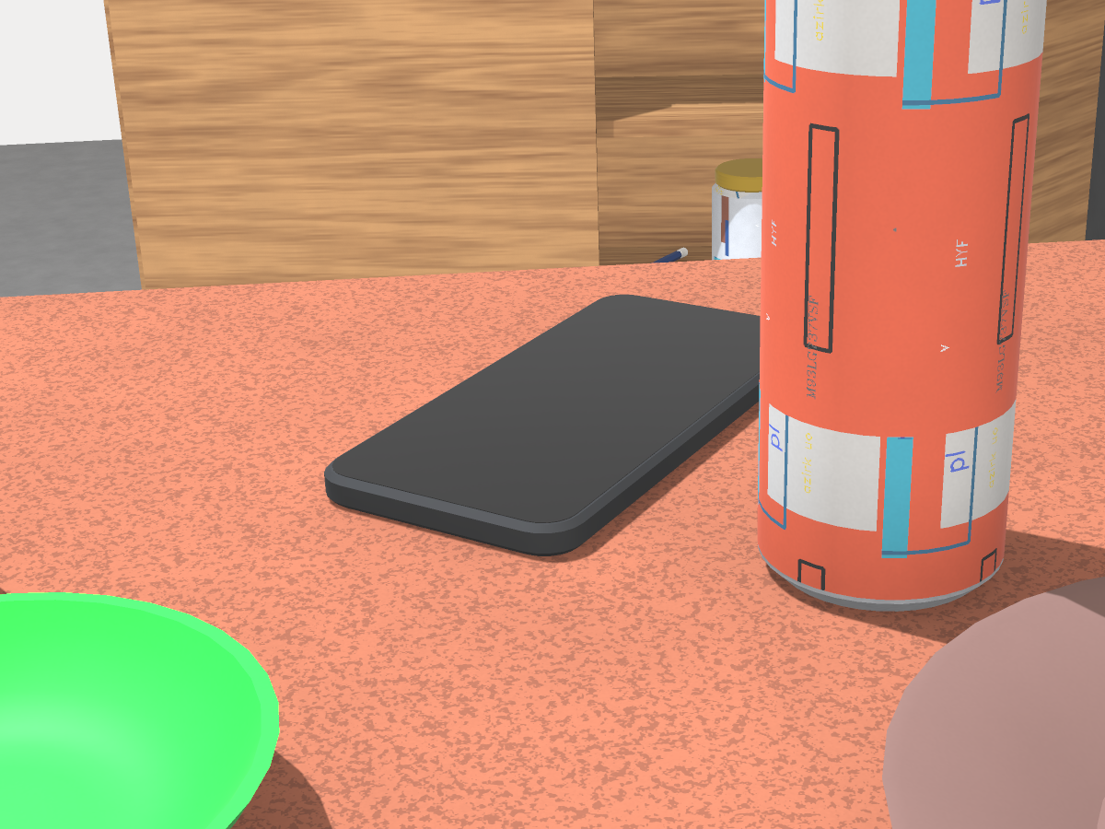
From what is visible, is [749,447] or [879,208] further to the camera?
[749,447]

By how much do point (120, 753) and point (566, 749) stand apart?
8.1cm

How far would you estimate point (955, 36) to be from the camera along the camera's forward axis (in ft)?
1.033

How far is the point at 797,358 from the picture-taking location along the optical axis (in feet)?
1.149

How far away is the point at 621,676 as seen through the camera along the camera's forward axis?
1.135 ft

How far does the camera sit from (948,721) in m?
0.301

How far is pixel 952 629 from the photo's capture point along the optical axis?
35.8 centimetres

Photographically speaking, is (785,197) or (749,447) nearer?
(785,197)

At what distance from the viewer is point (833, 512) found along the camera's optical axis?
1.170ft

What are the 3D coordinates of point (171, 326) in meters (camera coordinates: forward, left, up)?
(0.540, 0.117, 0.027)

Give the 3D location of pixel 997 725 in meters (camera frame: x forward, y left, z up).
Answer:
(0.304, -0.077, -0.054)

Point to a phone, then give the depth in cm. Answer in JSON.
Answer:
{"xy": [561, 426], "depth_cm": 43.9}

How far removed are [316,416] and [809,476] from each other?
0.163 metres

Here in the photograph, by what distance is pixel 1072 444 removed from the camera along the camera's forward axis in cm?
43.9

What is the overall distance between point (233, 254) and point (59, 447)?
4.064ft

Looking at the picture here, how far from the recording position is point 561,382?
1.528 feet

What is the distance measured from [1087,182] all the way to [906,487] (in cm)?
133.7

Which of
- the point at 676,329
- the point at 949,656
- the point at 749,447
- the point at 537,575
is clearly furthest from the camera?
the point at 676,329
